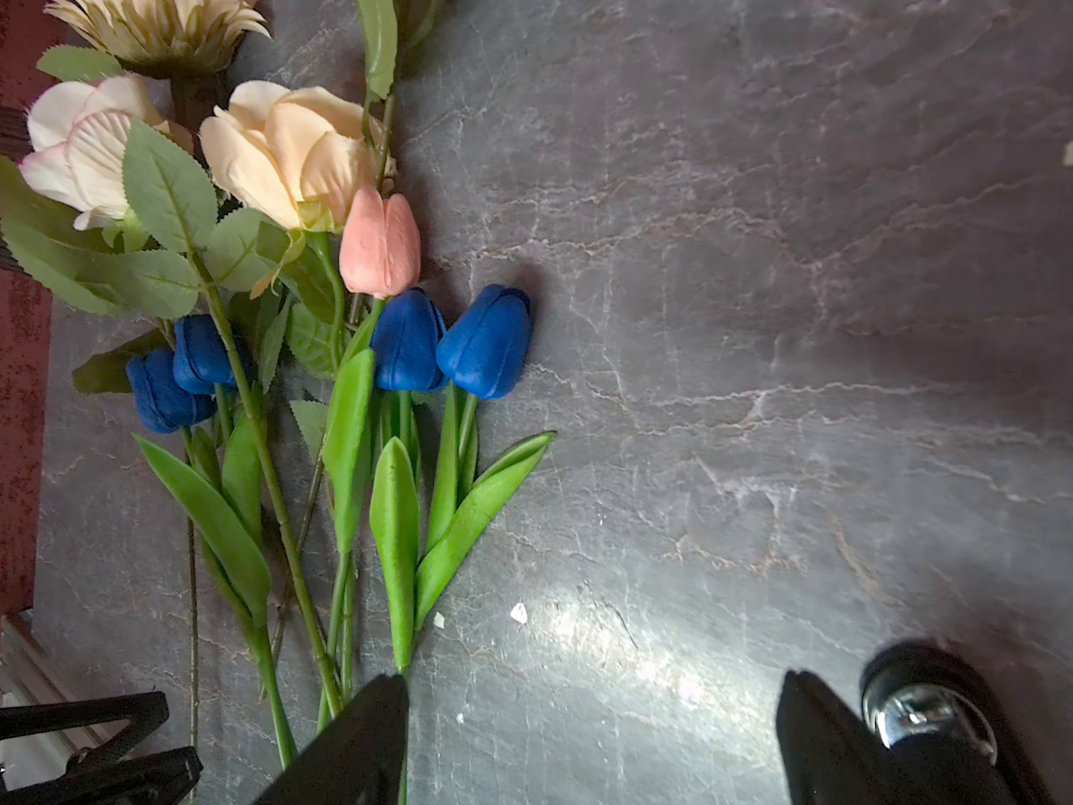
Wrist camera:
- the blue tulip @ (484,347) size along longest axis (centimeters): 4
